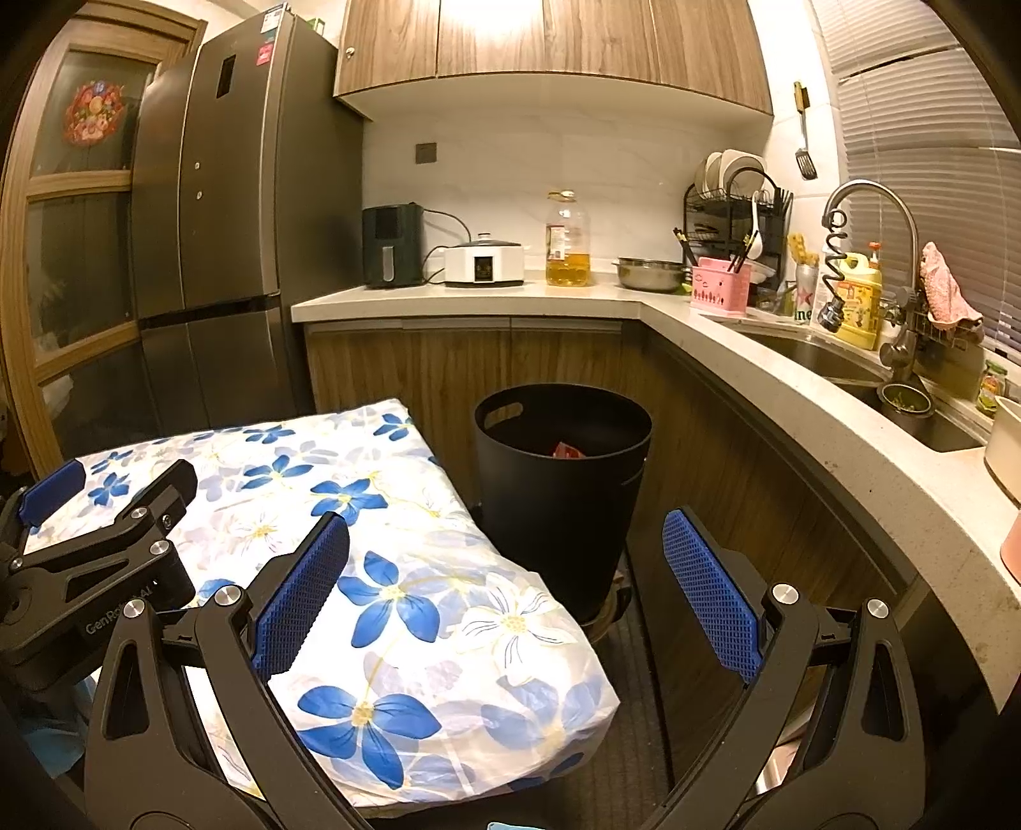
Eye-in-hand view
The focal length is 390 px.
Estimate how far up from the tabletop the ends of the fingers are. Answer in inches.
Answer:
The tool tip's height over the tabletop is 7.5 in.
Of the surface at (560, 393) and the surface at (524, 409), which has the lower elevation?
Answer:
The one that's lower is the surface at (524, 409).
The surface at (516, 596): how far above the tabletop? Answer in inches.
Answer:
Measured up from the tabletop, the surface at (516, 596) is at 0.0 in.
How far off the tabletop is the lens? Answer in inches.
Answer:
The camera is 11.0 in above the tabletop.
